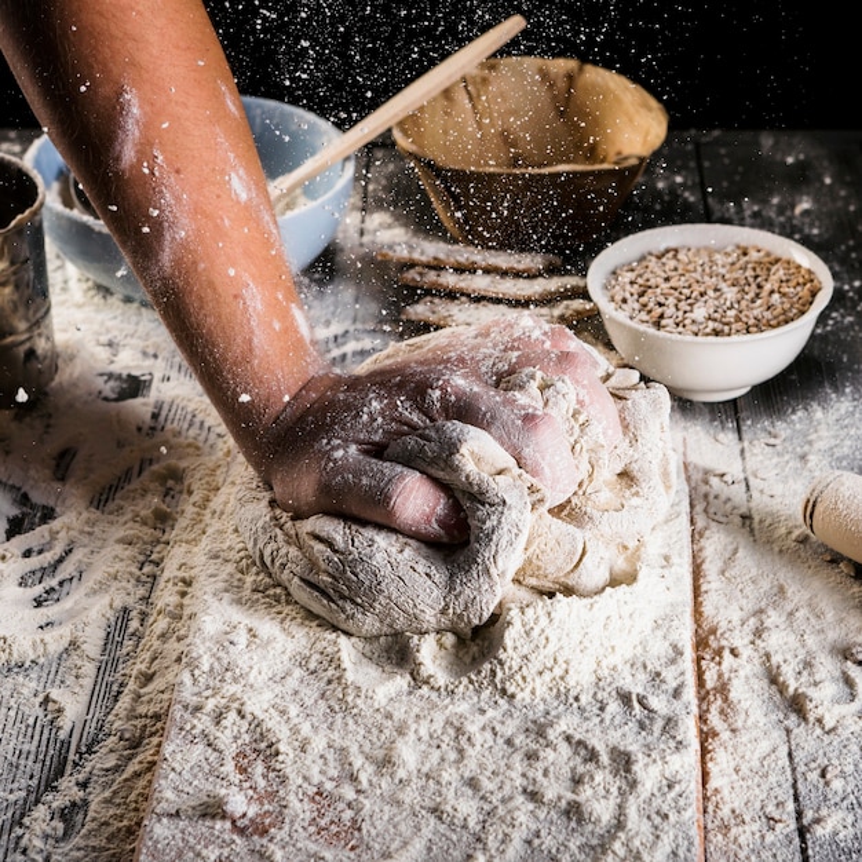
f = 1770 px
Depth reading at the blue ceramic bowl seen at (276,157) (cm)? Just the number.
125
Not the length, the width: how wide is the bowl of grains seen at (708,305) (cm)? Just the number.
14
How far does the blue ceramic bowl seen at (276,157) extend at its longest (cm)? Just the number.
21
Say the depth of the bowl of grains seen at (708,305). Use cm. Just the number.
107
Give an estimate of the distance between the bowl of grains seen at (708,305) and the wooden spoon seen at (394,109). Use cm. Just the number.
25
